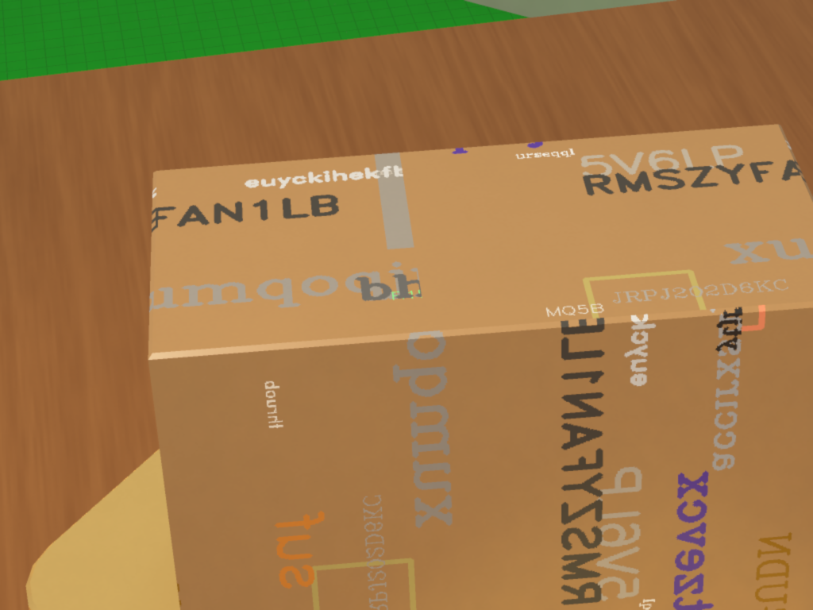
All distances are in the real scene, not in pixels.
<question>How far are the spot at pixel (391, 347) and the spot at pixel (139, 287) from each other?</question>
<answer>29.0 cm</answer>
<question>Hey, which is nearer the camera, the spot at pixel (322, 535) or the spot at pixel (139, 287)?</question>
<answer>The spot at pixel (322, 535)</answer>
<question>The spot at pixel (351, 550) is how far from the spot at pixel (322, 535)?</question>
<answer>0.6 cm</answer>
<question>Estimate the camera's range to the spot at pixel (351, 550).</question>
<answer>40.8 cm</answer>
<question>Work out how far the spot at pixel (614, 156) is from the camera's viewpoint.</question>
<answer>43.0 cm</answer>
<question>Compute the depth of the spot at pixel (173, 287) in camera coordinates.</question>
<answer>39.8 cm</answer>
